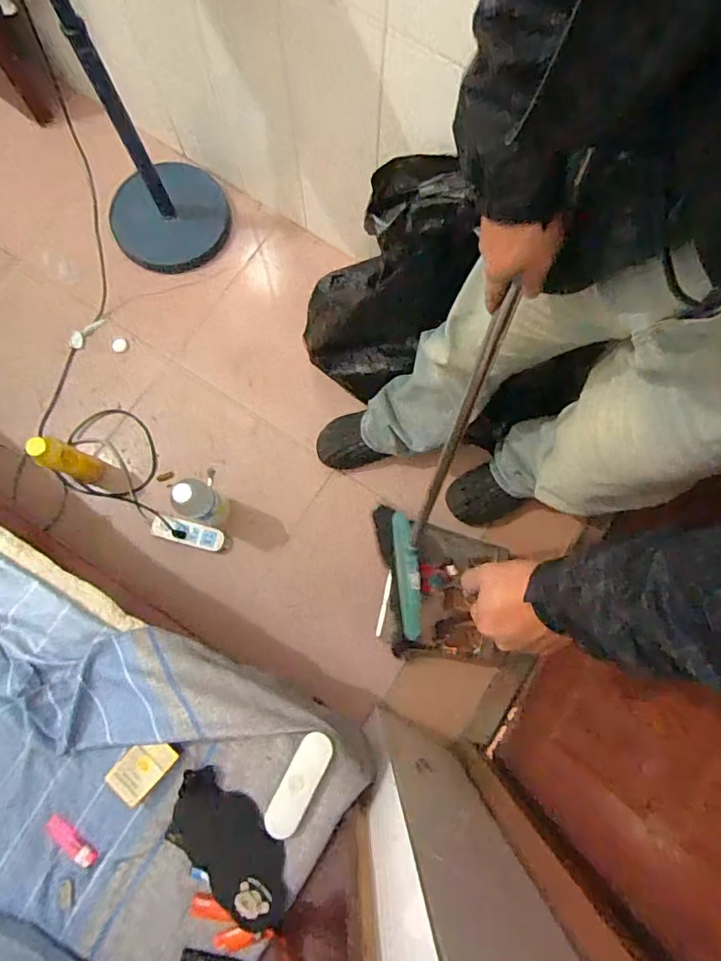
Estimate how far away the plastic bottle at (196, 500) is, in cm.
110.3
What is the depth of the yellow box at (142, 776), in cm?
70.1
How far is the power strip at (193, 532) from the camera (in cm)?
117.8
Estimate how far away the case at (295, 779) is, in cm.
69.9
